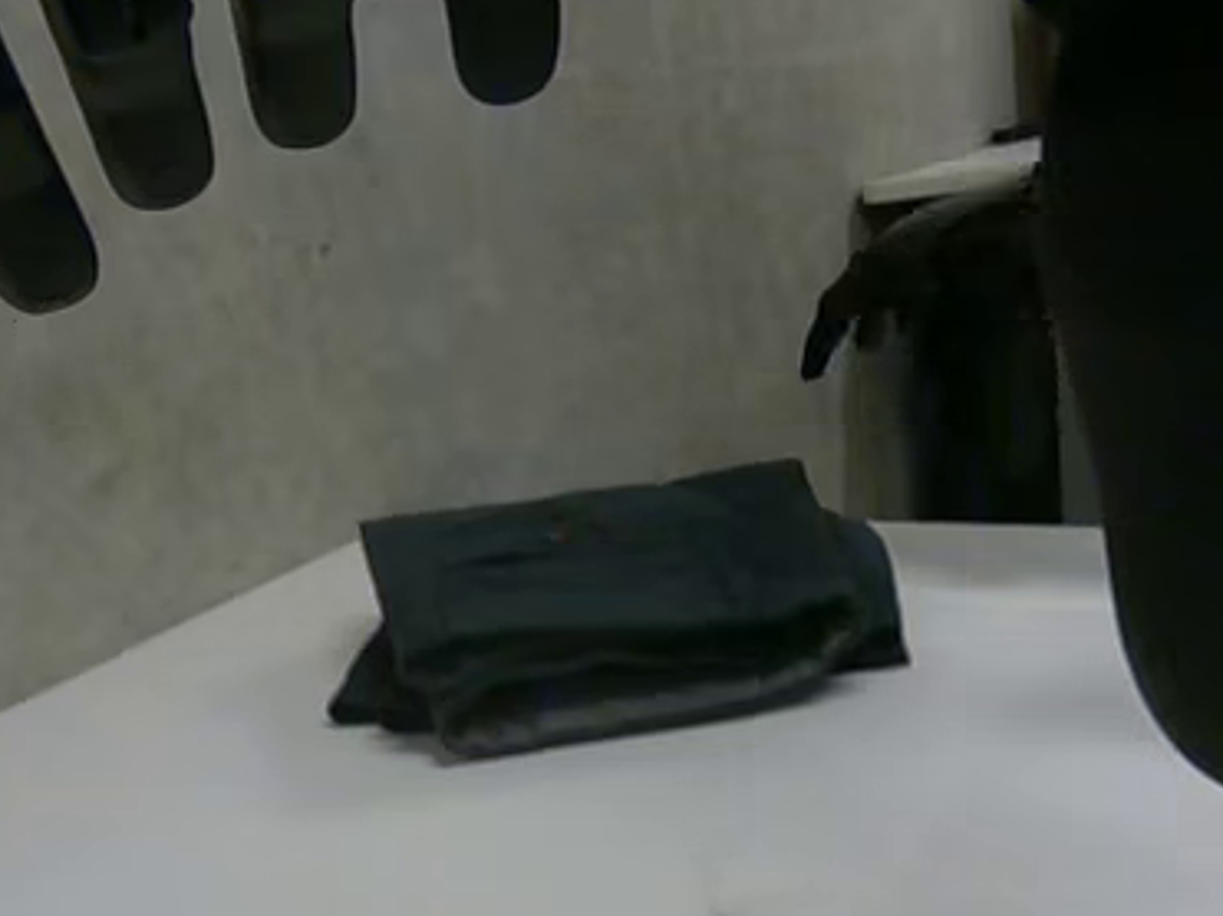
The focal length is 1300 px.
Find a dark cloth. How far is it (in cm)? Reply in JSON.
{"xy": [598, 614], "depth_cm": 54.7}
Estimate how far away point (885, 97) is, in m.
1.761
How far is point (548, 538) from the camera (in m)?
0.642
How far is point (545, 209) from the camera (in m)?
1.150
